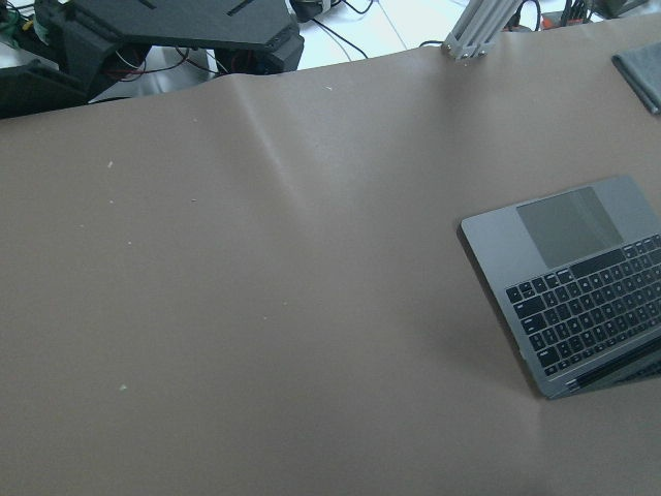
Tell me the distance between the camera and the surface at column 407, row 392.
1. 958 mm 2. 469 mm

2.

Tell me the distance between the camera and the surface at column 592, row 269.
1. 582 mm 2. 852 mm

1.

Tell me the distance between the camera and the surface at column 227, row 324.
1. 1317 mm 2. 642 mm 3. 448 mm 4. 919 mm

3.

